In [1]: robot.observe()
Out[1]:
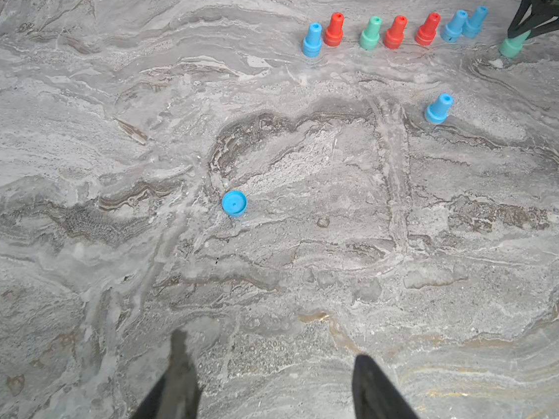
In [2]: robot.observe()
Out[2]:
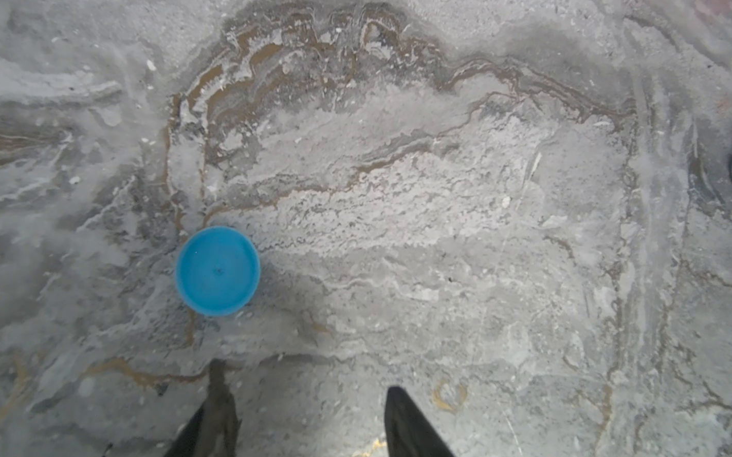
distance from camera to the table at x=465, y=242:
15 cm.
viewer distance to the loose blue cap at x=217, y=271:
11 cm.
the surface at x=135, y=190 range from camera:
10 cm.
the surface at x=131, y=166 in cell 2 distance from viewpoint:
10 cm.
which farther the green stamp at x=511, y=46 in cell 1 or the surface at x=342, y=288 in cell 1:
The green stamp at x=511, y=46 in cell 1.
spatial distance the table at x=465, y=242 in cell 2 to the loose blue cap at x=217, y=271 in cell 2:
10 cm.
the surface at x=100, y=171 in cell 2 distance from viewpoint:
10 cm.
